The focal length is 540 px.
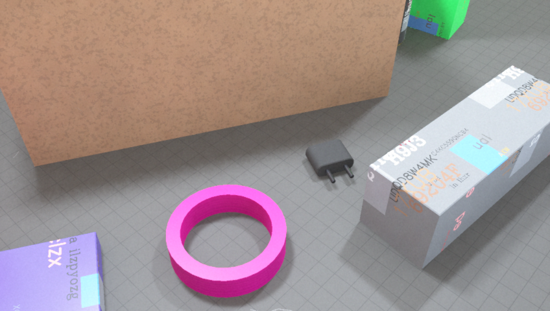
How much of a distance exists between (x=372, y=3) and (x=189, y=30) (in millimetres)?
178

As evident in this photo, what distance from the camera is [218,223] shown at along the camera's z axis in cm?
48.3

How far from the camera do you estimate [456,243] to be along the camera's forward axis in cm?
46.9

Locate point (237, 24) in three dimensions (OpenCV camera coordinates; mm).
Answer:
(-34, -119, 494)

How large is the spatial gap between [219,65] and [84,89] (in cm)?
12.5

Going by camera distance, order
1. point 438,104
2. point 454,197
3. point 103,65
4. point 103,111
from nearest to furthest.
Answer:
point 454,197 → point 103,65 → point 103,111 → point 438,104

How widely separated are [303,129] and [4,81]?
0.933ft

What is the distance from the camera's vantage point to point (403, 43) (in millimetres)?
692

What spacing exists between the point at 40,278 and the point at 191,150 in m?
0.190

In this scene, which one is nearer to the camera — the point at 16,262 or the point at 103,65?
the point at 16,262

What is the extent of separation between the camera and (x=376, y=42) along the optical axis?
557mm

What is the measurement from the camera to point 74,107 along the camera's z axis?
0.501 m

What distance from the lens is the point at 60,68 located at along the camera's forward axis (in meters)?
0.470

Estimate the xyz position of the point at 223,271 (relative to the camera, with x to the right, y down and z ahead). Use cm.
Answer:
(-4.0, 8.9, 42.0)

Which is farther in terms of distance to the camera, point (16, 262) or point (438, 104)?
point (438, 104)

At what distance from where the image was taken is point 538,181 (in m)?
0.522

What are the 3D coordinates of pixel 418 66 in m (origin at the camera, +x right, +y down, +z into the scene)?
(0.172, -0.107, 0.656)

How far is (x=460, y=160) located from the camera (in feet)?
1.447

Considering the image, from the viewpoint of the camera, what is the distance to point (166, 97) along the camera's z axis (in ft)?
1.722

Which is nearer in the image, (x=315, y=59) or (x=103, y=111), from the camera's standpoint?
(x=103, y=111)

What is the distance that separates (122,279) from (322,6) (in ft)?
0.984

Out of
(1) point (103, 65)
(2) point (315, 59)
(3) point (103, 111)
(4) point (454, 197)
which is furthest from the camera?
(2) point (315, 59)

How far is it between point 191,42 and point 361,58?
181mm
